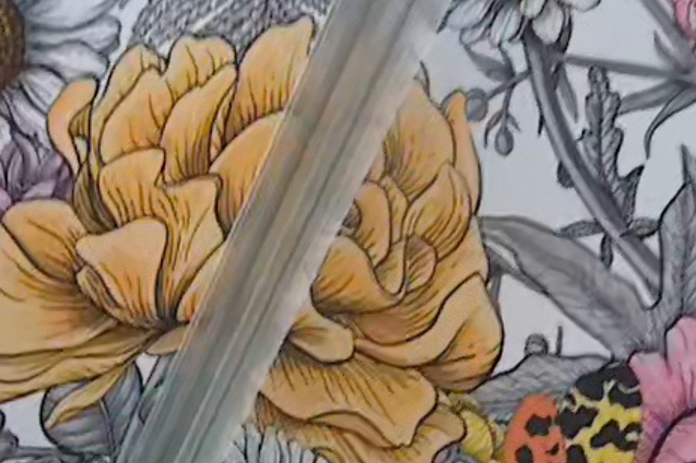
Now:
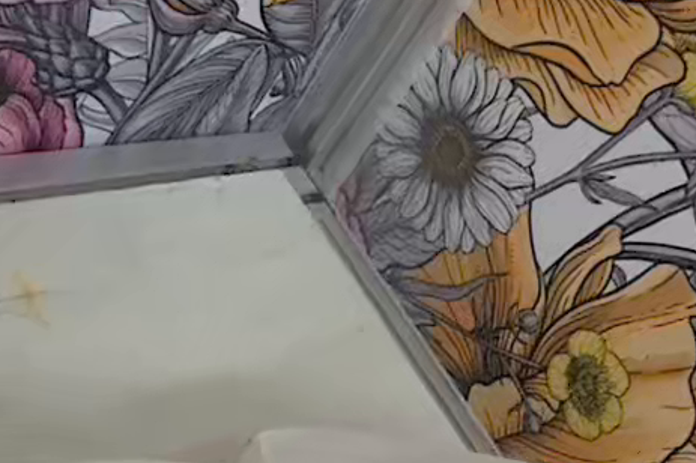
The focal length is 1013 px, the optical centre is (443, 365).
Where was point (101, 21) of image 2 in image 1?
out of view
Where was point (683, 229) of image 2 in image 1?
out of view
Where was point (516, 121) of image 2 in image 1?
out of view
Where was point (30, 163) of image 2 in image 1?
out of view
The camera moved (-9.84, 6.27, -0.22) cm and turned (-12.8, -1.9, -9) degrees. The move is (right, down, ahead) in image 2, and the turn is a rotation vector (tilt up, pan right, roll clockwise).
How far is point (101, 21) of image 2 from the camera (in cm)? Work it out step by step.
In image 1: out of view, so can't triangulate
Depth by eye: about 50.6 cm
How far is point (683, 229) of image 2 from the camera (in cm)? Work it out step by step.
In image 1: out of view, so can't triangulate
Depth by eye: about 57.9 cm
